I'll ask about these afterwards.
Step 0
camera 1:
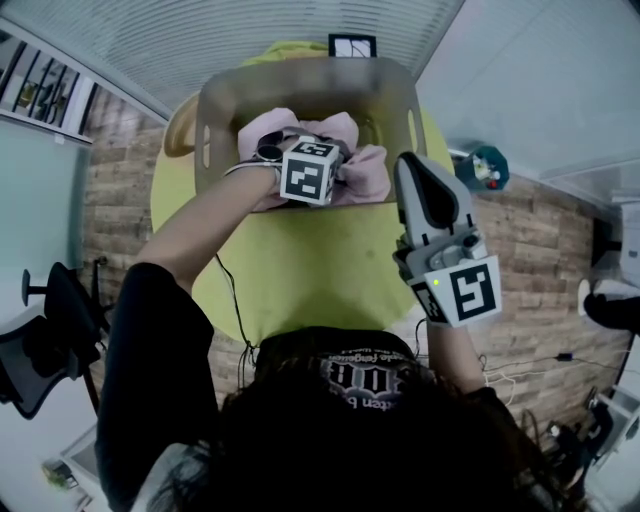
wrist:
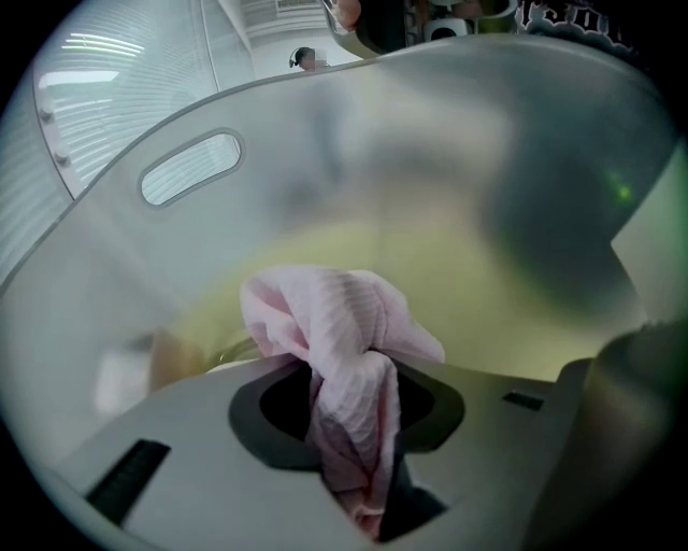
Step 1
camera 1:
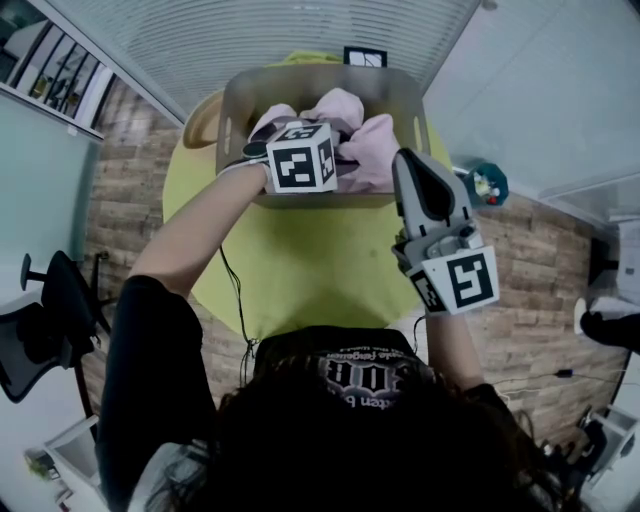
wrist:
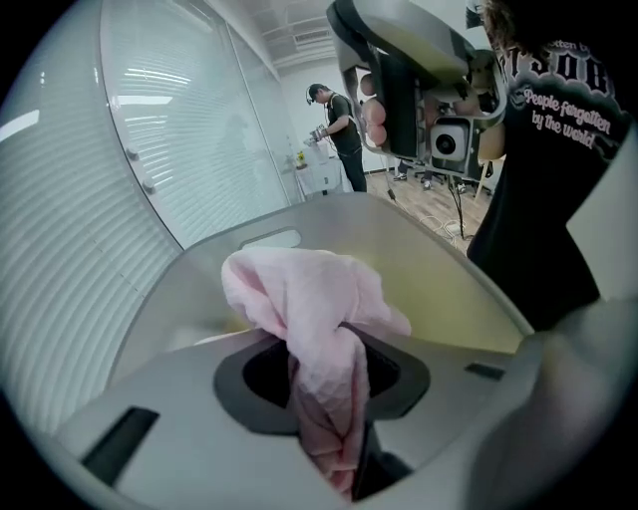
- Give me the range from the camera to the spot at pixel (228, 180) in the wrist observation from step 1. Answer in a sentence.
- The spot at pixel (228, 180) in the wrist observation from step 1 lies at roughly 550 millimetres from the camera.
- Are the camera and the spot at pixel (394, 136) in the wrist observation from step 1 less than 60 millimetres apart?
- No.
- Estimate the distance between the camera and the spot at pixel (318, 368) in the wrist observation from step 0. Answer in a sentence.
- The spot at pixel (318, 368) in the wrist observation from step 0 appears at a camera distance of 75 millimetres.
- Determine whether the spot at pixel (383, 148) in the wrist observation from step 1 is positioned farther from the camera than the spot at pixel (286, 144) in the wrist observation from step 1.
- No.
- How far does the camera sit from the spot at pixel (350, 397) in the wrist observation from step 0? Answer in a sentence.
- Looking through the camera, the spot at pixel (350, 397) in the wrist observation from step 0 is about 68 millimetres away.
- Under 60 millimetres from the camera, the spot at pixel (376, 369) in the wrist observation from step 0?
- No.
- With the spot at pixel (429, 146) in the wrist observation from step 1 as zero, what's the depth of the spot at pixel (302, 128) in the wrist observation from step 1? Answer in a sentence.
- Taking the spot at pixel (429, 146) in the wrist observation from step 1 as the reference, the spot at pixel (302, 128) in the wrist observation from step 1 is farther away by 2311 millimetres.
